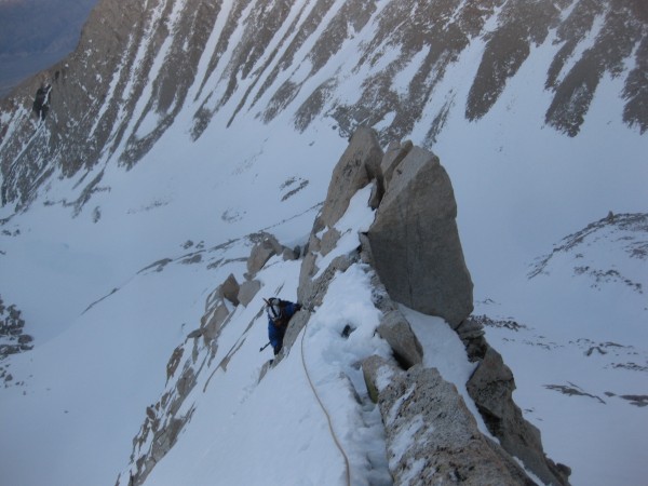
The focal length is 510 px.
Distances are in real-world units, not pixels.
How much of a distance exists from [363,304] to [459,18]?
57718 millimetres

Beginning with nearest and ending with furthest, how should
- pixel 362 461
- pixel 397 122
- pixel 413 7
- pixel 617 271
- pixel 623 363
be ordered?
pixel 362 461
pixel 623 363
pixel 617 271
pixel 397 122
pixel 413 7

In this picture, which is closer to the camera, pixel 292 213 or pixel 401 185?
pixel 401 185

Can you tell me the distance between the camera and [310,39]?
7762 centimetres

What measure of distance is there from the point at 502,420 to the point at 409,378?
3.37 meters

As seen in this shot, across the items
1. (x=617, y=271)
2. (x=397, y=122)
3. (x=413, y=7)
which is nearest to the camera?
(x=617, y=271)

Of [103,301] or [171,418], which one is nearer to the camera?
[171,418]

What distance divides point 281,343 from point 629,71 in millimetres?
43447

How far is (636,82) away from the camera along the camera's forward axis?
40594mm

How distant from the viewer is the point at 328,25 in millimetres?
76000

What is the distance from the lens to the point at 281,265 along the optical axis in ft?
66.8

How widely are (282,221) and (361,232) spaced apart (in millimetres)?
41192

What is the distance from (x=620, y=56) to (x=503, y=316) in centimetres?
3200

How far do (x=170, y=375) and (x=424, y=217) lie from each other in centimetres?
1927

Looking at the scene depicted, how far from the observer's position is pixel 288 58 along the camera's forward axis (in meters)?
77.6

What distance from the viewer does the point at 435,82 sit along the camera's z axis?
179 ft

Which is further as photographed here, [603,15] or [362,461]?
[603,15]

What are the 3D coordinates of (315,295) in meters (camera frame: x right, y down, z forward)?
(-0.18, 1.14, 11.17)

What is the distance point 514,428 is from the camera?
8617mm

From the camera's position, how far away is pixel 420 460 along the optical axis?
4.79 metres

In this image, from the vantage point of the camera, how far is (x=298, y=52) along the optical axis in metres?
77.2

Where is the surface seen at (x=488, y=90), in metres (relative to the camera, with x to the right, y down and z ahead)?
(15.64, -14.51, 48.69)

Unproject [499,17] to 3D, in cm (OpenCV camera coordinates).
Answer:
(1867, -2396, 5456)
